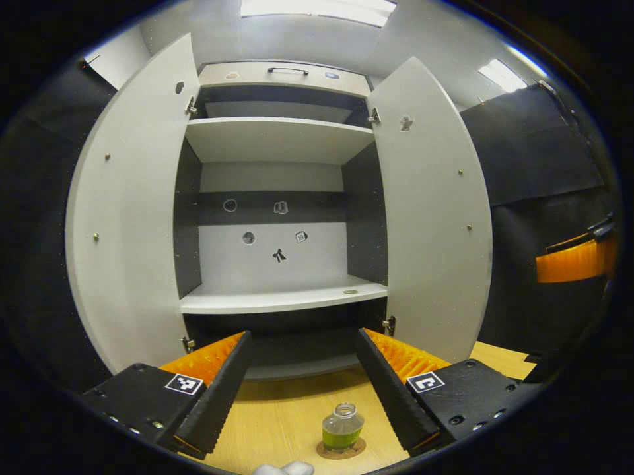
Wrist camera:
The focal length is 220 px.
Question: In the actual world, the spot at pixel (152, 287) is how far from the spot at pixel (372, 249)? Answer in mm. Digits only.
Answer: 508

Question: Tell me how far into the scene the spot at pixel (152, 287) sits, measured from the camera. Answer in mm. Digits only.
Answer: 236

Question: Which one is deeper in the image, the spot at pixel (351, 197) or the spot at pixel (451, 272)?
Answer: spot at pixel (351, 197)

